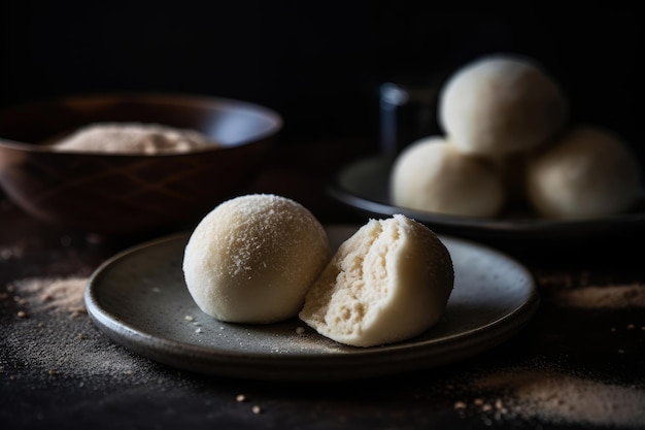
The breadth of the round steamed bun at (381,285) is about 0.060 m.
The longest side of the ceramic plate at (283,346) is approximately 0.173 m.
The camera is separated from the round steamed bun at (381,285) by 0.507 m.
